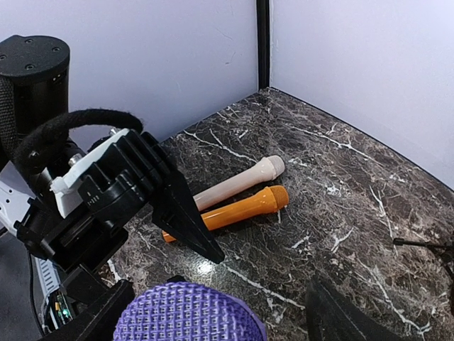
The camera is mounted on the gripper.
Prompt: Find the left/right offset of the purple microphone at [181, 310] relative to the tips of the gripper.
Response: 1.1cm to the left

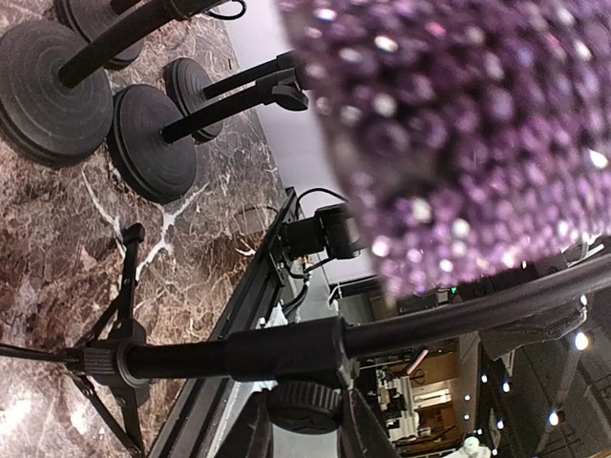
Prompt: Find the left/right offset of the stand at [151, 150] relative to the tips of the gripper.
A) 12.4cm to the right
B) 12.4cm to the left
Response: B

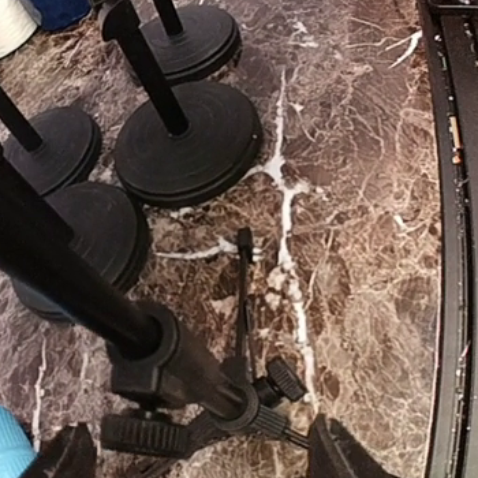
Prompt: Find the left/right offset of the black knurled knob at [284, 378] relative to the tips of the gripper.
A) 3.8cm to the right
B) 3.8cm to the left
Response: A

